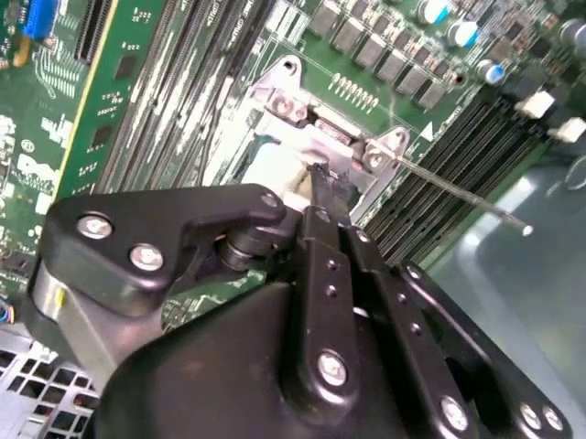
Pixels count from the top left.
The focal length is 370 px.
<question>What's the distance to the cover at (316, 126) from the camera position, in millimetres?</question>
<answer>151 mm</answer>
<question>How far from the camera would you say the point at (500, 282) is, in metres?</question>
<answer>0.160 m</answer>
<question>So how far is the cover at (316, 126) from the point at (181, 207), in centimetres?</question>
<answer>8.1 cm</answer>
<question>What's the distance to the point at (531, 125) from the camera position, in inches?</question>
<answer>5.6 in</answer>
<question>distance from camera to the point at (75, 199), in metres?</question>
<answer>0.074 m</answer>
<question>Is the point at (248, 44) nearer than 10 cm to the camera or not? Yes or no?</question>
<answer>no</answer>
